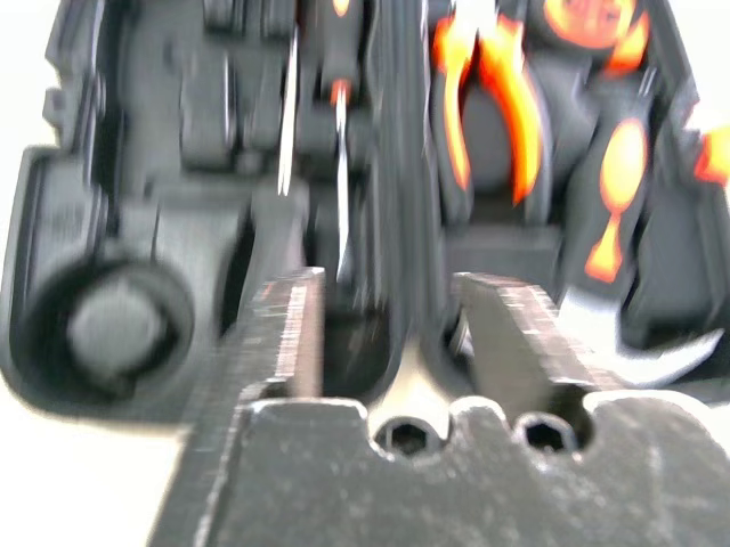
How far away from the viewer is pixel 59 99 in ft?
0.57

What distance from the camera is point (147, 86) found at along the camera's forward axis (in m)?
0.19

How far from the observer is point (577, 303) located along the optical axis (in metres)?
0.17

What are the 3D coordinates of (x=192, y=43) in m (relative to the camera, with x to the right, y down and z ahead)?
(-0.072, -0.098, 0.195)

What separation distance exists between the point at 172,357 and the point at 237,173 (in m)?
0.07

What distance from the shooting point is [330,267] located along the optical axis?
17.1 centimetres

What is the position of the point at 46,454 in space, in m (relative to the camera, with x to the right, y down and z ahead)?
(-0.106, 0.064, 0.151)

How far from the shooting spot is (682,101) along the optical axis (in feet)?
0.64

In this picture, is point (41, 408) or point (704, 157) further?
point (704, 157)

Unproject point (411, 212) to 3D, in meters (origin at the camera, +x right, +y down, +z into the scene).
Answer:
(0.020, -0.021, 0.170)

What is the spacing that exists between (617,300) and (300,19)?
17.7 cm

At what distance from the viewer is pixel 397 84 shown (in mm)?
180

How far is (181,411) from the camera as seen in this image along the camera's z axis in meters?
0.14

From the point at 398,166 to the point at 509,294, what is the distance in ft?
0.33

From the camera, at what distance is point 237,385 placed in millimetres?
67

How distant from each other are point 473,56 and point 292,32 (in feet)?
0.26

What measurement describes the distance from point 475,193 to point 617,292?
0.220 ft

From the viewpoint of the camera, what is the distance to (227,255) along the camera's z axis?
16.5cm

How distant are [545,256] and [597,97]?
8.0 cm

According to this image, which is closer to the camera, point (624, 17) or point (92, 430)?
point (92, 430)
